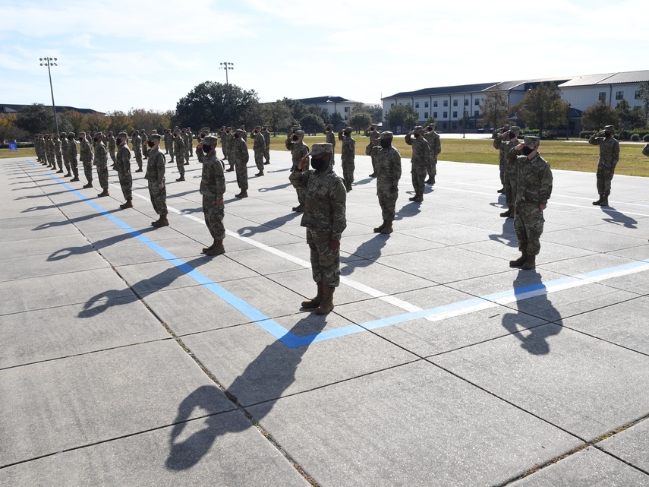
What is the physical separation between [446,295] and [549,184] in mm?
2541

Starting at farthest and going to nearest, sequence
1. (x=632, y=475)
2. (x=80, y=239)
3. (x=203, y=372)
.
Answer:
(x=80, y=239)
(x=203, y=372)
(x=632, y=475)

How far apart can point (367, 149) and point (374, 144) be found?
1.06 m

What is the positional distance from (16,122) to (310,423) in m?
87.8

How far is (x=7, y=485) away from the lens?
11.5 ft

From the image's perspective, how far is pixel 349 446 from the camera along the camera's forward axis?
3.82 metres

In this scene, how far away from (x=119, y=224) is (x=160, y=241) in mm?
2653

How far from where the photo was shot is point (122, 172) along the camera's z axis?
49.2ft

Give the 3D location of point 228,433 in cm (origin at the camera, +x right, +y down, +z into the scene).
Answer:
(-73, 144, 402)

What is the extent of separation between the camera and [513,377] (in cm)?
477

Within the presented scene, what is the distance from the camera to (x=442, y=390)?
456 cm

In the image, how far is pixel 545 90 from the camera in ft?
235

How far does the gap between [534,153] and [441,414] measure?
542 centimetres

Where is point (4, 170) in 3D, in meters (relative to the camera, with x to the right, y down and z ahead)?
(-19.56, -4.45, 32.79)

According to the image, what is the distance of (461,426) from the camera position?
4020 millimetres

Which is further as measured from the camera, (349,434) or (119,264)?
(119,264)

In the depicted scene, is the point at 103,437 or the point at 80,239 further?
the point at 80,239

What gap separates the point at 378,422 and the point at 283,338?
1.94m

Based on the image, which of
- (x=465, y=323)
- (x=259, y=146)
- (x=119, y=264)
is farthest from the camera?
(x=259, y=146)

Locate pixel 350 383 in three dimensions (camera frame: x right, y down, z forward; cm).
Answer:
(23, 126, 475)

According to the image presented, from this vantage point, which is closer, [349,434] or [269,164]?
[349,434]

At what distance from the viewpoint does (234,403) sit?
14.6 feet

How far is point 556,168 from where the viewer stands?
25918mm
